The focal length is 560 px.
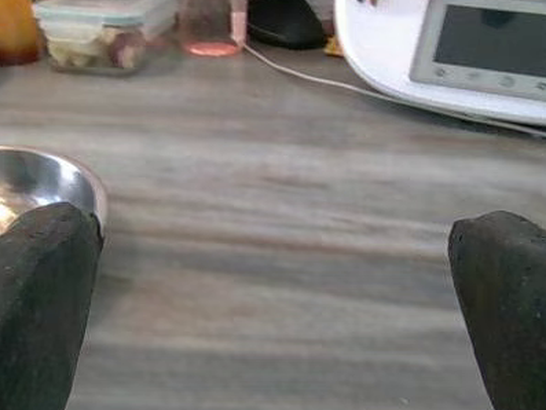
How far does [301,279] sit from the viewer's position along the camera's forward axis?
26.3 cm

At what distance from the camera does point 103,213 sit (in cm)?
24.7

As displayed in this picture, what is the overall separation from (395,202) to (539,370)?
0.872ft

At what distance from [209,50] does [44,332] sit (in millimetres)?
558

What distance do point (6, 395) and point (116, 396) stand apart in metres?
0.143

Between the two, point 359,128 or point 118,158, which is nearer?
point 118,158

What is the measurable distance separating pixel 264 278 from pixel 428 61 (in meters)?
0.265

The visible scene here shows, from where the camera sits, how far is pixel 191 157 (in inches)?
14.84

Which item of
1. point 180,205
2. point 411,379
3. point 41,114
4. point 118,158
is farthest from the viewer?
point 41,114

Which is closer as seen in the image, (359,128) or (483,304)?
(483,304)

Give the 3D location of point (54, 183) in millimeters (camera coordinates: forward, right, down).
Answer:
(283, -115, -11)

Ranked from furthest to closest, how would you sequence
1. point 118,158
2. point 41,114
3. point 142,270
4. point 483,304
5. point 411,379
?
point 41,114 > point 118,158 > point 142,270 > point 411,379 > point 483,304

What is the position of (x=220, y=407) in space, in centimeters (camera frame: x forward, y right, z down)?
(19.4, -1.9, 7.2)

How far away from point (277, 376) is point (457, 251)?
123 millimetres

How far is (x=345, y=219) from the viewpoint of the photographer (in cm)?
31.5

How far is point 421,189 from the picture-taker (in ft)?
1.166

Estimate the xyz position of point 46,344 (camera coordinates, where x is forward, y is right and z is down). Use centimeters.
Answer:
(7.2, -3.1, 1.9)

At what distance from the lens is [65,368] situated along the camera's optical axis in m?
0.079

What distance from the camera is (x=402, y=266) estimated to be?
0.278 metres

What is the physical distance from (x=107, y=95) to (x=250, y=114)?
129 mm

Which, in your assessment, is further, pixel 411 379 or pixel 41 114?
pixel 41 114

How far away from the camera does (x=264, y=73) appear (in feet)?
1.801

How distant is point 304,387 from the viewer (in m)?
0.206
